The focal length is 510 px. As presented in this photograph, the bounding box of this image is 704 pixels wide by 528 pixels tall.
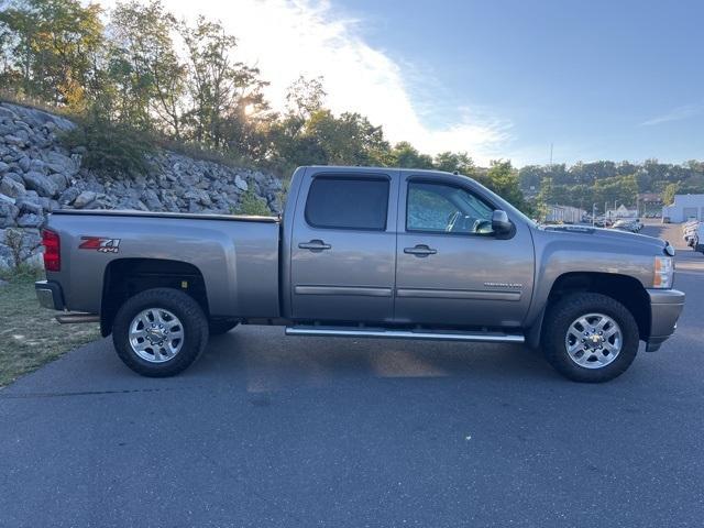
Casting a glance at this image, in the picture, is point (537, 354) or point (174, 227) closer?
point (174, 227)

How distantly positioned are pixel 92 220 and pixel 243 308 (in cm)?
165

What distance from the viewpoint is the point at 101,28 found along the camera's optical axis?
28797mm

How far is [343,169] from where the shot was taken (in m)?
5.18

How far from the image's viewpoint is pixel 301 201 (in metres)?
5.05

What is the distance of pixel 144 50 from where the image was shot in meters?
30.1

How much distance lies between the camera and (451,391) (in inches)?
186

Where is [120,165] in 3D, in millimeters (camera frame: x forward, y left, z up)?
(17719, 8040, 3418)

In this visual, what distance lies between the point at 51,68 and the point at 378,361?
29.0 m

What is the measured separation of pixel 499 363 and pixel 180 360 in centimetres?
336

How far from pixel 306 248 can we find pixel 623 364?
129 inches

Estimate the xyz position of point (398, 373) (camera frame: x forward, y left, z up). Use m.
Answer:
(5.18, -0.47, -1.11)

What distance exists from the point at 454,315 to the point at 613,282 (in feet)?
5.51

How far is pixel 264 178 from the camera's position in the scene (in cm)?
2780

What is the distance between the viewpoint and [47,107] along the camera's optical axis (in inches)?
752

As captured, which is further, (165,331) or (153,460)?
(165,331)

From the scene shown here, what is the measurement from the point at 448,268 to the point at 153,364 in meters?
2.99

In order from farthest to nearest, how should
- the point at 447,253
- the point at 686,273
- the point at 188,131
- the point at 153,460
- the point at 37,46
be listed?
the point at 188,131 → the point at 37,46 → the point at 686,273 → the point at 447,253 → the point at 153,460

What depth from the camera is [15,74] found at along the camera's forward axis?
1019 inches

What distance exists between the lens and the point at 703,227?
24.8m

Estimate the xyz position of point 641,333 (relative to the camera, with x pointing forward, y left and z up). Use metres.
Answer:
(5.09, -2.89, -0.70)

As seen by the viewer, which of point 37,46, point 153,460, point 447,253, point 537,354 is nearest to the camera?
point 153,460
